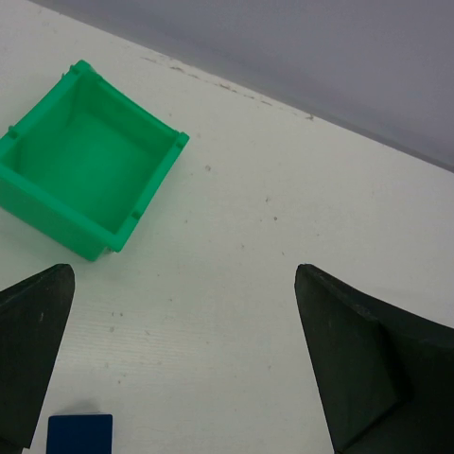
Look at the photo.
Operator: Which half of the frame is the worse place to drop a tool that must not touch the green plastic bin at (86, 161), right or left?
[a] left
[b] right
Robot: a
Operator: Sliding the camera sideways to get the blue wedge out of the shot quickest, which way should it move, right or left?
[a] right
[b] left
Robot: a
Operator: If the image centre were the origin and the x-axis pointed left, would the green plastic bin at (86, 161)'s x value be positive or negative?
[a] positive
[b] negative
Robot: a
Operator: Which side of the blue wedge is its near side to the gripper, right or left, as the camera sees it?
[a] right
[b] left
Robot: a
